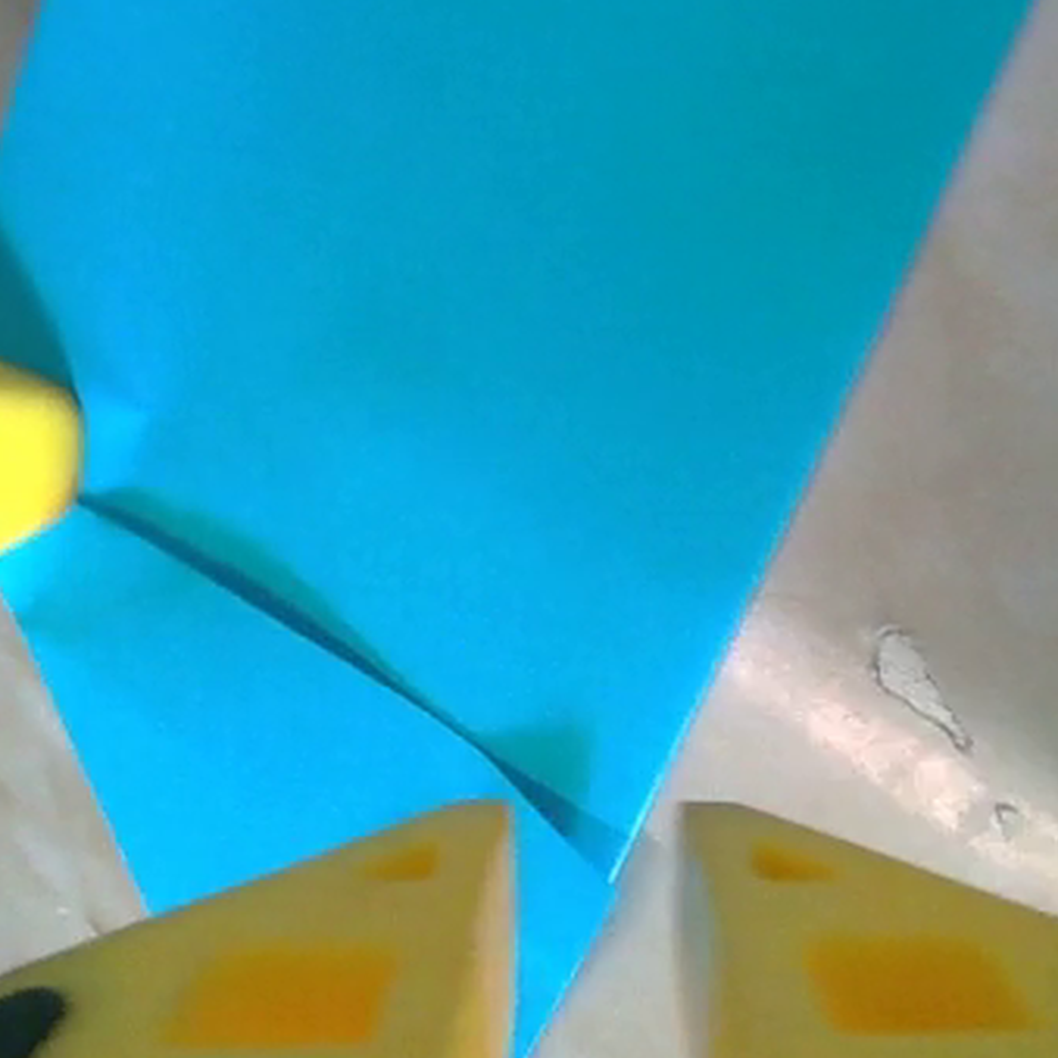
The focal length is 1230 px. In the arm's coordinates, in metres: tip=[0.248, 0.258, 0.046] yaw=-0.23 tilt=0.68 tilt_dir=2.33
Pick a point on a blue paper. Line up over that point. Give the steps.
Blue paper: pixel (497, 104)
Where the gripper would land: (801, 719)
Offset right in the picture ≈ -0.029 m
Offset up in the picture ≈ 0.062 m
Picture right, in the arm's axes = (cos(yaw), sin(yaw)) = (cos(-0.23), sin(-0.23)) = (0.974, -0.228)
Picture up, in the arm's axes = (-sin(yaw), cos(yaw)) = (0.228, 0.974)
Move = offset right × picture right + offset up × picture up = -0.029 × (0.974, -0.228) + 0.062 × (0.228, 0.974) = (-0.014, 0.067) m
Goal = tip + move = (0.248, 0.258) + (-0.014, 0.067) = (0.234, 0.325) m
Distance to move = √((-0.014)² + 0.067²) = 0.068 m
Lined up before moving (within 0.02 m)? 0.068 ≥ 0.02, so no
